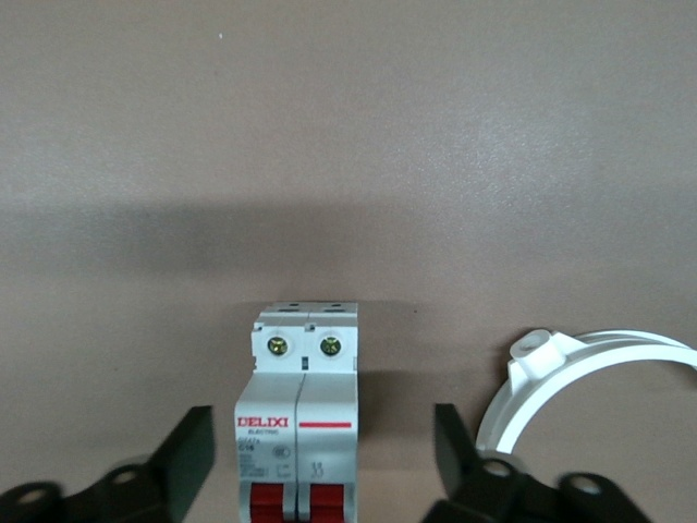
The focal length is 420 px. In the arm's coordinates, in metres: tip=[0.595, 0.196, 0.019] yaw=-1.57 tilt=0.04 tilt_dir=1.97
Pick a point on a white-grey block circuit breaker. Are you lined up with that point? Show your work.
White-grey block circuit breaker: pixel (300, 437)
Going straight down, the gripper lands at: (323, 416)
Gap right in the image ≈ -0.003 m
Gap up in the image ≈ 0.015 m (as if seen from straight overhead; perspective puts the point's pixel below the landing spot)
Image right, in the arm's axes = (cos(yaw), sin(yaw)) = (cos(-1.57), sin(-1.57)) = (0.001, -1.000)
Image up, in the arm's axes = (-sin(yaw), cos(yaw)) = (1.000, 0.001)
Move = gap right × image right + gap up × image up = -0.003 × (0.001, -1.000) + 0.015 × (1.000, 0.001) = (0.015, 0.003) m
Goal = tip + move = (0.595, 0.196) + (0.015, 0.003) = (0.610, 0.199) m
Distance to move = √(0.015² + 0.003²) = 0.015 m
Lined up (within 0.02 m)? 0.015 < 0.02, so yes
